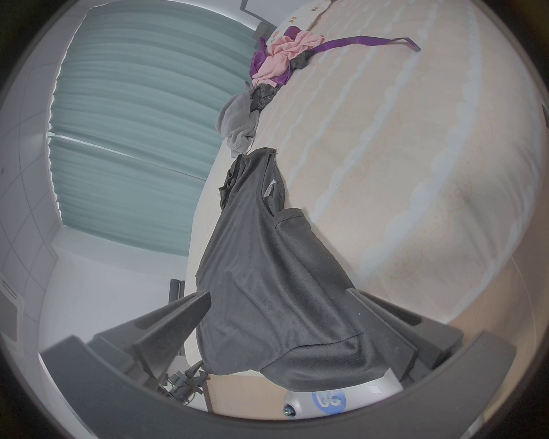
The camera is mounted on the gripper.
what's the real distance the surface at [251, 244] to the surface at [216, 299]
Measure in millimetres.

210 millimetres

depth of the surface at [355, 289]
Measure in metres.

0.083 metres

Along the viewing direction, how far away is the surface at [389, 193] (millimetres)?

96 millimetres

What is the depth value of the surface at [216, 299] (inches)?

13.2 inches

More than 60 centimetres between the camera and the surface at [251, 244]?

no

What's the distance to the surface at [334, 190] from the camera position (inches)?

5.7 inches

